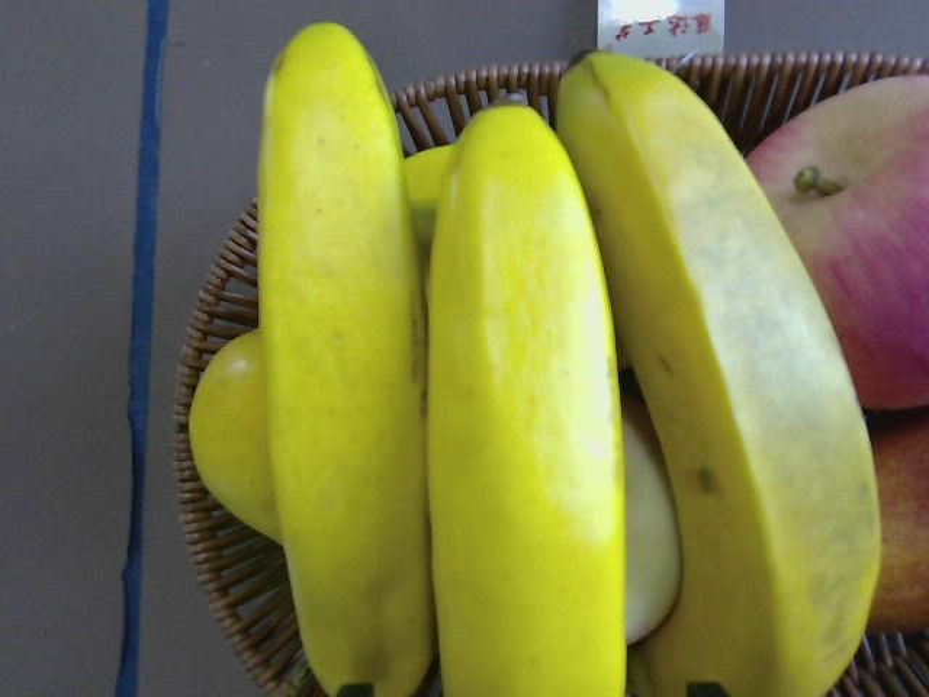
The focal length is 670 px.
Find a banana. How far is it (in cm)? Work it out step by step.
Position in the image: (520, 453)
Opposite edges: (428, 403), (616, 398)
Span in pixels = √((616 - 428)² + (403 - 398)²) = 188 px
Physical span ≈ 3.9 cm
Depth = focal length × physical span / span in pixels = 670 × 3.9 / 188 = 13.9 cm
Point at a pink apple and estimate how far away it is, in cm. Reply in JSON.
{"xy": [860, 231], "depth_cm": 15.0}
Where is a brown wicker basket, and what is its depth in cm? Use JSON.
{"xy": [752, 90], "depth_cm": 19.7}
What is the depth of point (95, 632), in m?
0.278
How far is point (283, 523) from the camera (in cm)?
15.0
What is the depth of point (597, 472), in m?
0.129
